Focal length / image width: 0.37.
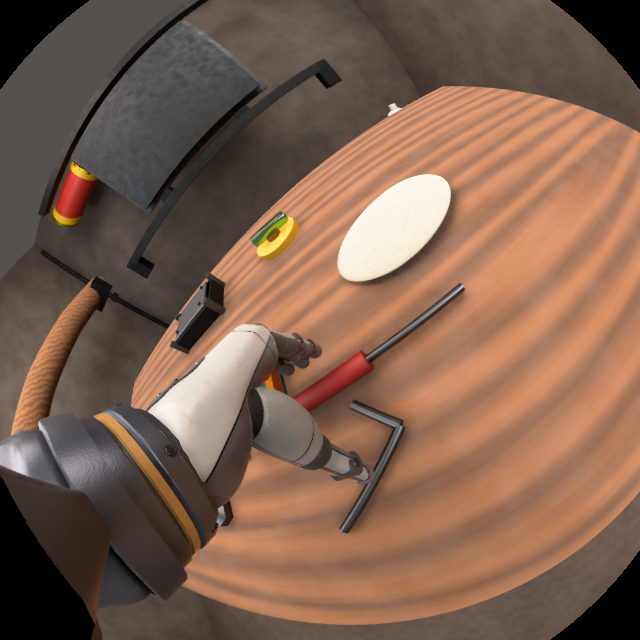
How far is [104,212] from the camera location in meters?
1.666

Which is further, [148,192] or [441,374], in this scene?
[148,192]

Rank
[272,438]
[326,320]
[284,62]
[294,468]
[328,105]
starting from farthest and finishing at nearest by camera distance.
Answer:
[328,105], [284,62], [326,320], [294,468], [272,438]

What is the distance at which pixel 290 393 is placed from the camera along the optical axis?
0.265 m

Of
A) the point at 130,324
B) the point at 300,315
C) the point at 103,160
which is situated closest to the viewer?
the point at 300,315

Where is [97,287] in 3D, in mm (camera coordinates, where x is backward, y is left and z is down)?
(-1388, 1905, -278)

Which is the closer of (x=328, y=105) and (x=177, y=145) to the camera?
(x=177, y=145)

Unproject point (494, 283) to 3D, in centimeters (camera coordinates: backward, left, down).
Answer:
(-17.3, -15.8, -3.3)

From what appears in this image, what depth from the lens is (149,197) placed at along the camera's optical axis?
128.1 cm

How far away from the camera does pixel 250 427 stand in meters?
0.081

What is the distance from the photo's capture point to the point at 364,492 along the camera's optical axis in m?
0.156

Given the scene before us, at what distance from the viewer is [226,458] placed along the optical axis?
6.3 cm

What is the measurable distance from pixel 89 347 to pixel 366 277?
2.974m

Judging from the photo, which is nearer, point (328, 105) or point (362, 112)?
point (328, 105)

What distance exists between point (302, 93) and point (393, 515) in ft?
9.296

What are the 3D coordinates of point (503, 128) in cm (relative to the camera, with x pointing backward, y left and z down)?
(-22.2, -31.3, -32.7)

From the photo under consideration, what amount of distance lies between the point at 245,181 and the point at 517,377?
2663mm

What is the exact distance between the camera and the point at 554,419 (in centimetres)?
10.0

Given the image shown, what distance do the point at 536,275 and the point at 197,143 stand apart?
1.945 metres

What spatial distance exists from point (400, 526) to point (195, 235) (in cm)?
288.3

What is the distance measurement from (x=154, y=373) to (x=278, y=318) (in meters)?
0.624

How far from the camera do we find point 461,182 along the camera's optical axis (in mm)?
240

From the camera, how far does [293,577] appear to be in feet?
0.472
